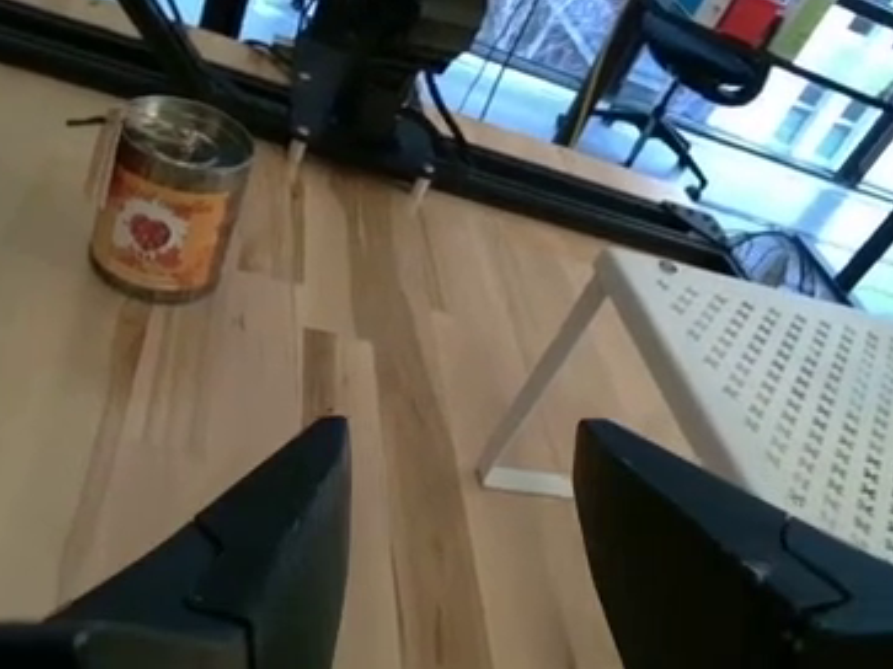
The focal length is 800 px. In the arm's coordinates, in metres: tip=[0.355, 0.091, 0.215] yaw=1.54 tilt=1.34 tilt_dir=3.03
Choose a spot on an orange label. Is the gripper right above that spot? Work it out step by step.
Orange label: pixel (158, 222)
Where the gripper would land: below the image
Error right in the image ≈ -0.094 m
Error up in the image ≈ 0.290 m
Image right, in the arm's axes = (cos(yaw), sin(yaw)) = (cos(1.54), sin(1.54)) = (0.031, 1.000)
Image up, in the arm's axes = (-sin(yaw), cos(yaw)) = (-1.000, 0.031)
Move = error right × image right + error up × image up = -0.094 × (0.031, 1.000) + 0.290 × (-1.000, 0.031) = (-0.293, -0.085) m
Target = tip + move = (0.355, 0.091) + (-0.293, -0.085) = (0.062, 0.006) m
Distance to move = √((-0.293)² + (-0.085)²) = 0.305 m
Lined up (within 0.02 m)? 0.305 ≥ 0.02, so no
